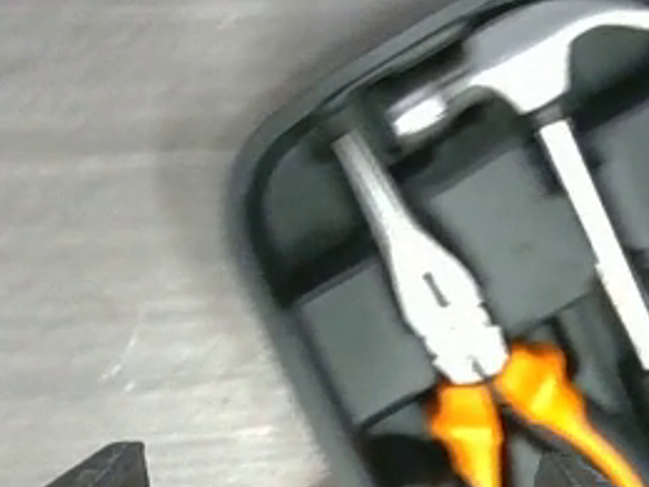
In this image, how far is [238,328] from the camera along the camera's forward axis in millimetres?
272

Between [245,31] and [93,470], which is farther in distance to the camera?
[245,31]

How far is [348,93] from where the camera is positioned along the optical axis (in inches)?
9.37

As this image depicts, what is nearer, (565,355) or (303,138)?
(303,138)

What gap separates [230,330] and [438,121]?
0.265 ft

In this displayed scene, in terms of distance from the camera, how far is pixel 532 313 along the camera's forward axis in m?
0.255

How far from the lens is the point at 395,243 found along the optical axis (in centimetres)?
25.2

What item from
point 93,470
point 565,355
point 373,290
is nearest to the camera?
point 93,470

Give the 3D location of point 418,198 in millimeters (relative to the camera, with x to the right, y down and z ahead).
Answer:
(24, -11, 248)

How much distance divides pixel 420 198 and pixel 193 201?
0.061 meters

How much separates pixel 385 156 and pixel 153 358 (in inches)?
3.34

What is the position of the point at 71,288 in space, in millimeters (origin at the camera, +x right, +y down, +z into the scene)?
(-68, 12, 264)

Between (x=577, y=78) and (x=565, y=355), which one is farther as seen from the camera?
(x=565, y=355)

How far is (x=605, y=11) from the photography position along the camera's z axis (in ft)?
0.808

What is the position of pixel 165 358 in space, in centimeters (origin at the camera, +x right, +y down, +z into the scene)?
(-4.4, 3.2, 27.1)

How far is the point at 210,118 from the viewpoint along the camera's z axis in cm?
26.2

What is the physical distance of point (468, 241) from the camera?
249mm

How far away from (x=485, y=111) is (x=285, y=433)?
4.17 inches

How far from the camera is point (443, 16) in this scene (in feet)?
0.764

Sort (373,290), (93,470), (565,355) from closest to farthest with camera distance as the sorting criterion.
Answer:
(93,470) < (373,290) < (565,355)

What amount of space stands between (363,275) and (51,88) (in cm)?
9.2

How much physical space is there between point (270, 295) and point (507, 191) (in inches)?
2.58

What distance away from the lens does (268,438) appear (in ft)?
0.915
